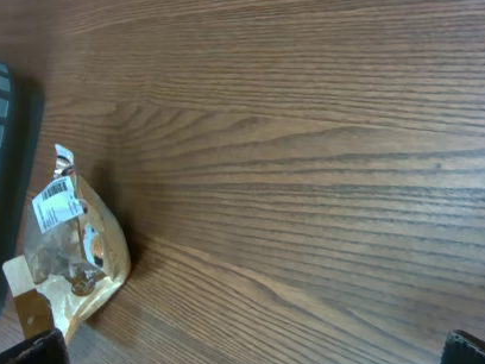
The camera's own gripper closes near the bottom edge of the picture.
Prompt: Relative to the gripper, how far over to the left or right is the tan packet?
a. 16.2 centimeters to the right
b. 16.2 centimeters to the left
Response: b

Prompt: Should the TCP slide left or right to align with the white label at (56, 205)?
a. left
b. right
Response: a

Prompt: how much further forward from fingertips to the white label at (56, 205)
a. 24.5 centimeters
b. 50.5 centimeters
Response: a

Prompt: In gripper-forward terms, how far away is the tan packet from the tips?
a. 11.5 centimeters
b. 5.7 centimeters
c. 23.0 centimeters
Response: c

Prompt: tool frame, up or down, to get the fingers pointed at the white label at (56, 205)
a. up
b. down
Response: b

